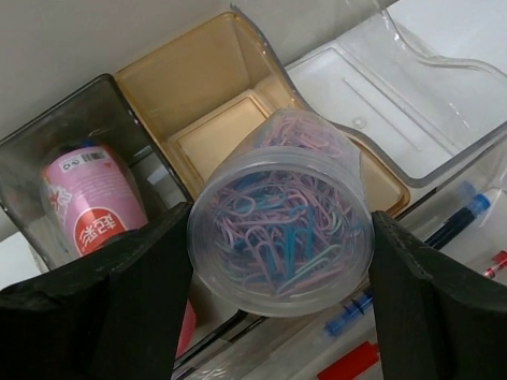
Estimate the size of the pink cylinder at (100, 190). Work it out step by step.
Real size ≈ 4.3 cm
Endpoints: (56, 213), (130, 176)
Apparent size = √((130 - 56)² + (213 - 176)²) = 83 px
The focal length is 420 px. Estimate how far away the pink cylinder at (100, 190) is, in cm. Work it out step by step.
Distance from the camera = focal length × real size / apparent size = 420 × 4.3 / 83 = 21.8 cm
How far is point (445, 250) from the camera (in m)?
0.22
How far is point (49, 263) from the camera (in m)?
0.20
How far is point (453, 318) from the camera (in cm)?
6.7
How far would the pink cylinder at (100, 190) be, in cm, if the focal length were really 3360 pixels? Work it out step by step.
Distance from the camera = focal length × real size / apparent size = 3360 × 4.3 / 83 = 174.1 cm
